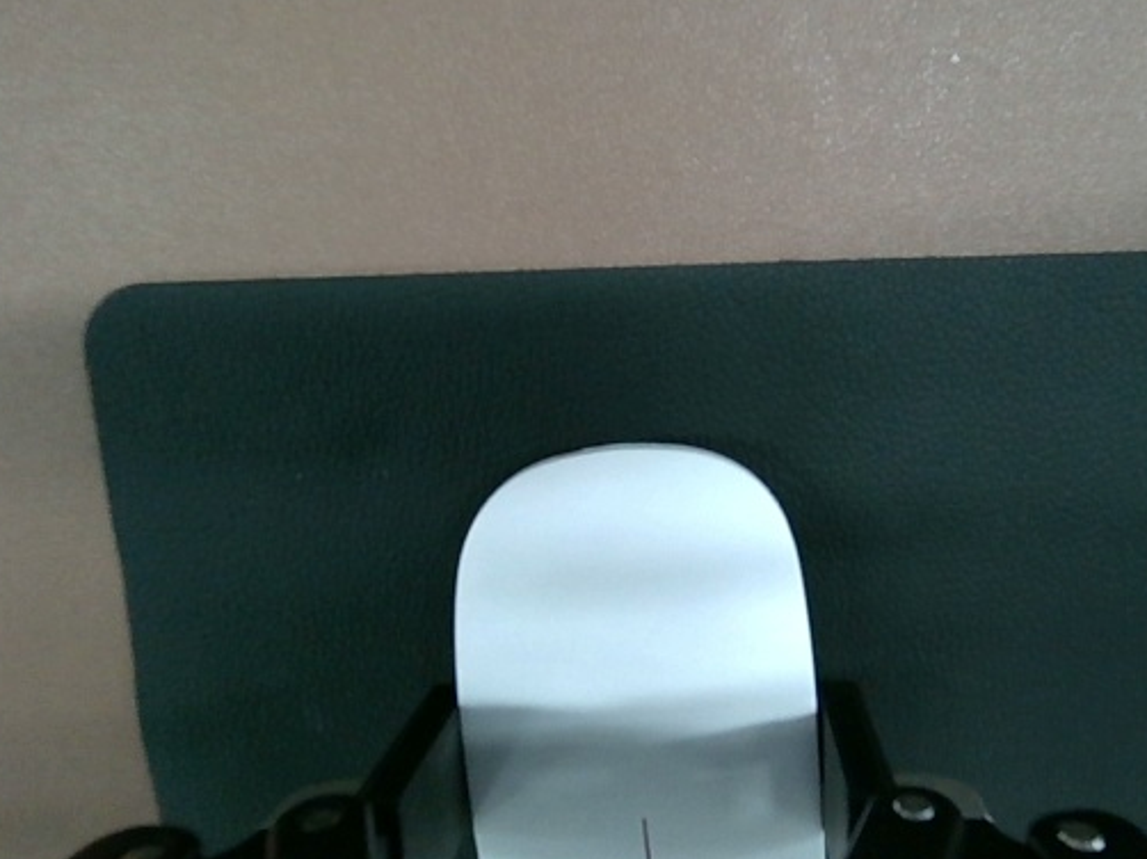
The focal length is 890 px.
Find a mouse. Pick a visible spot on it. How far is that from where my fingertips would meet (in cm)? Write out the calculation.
Where the fingertips would meet: at (648, 721), depth: about 16.4 cm
Mouse: at (638, 686), depth: about 15.0 cm
Forward = object depth - fingertip depth = 15.0 - 16.4 = -1.4 cm
Right of the fingertips: about -0.1 cm
Down from the fingertips: about -1.1 cm
Distance = sqrt(forward^2 + right^2 + down^2) = sqrt((-1.4)^2 + (-0.1)^2 + (-1.1)^2) = 1.8 cm
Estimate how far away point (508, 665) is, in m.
0.149
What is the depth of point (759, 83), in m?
0.146
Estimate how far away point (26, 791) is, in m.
0.160
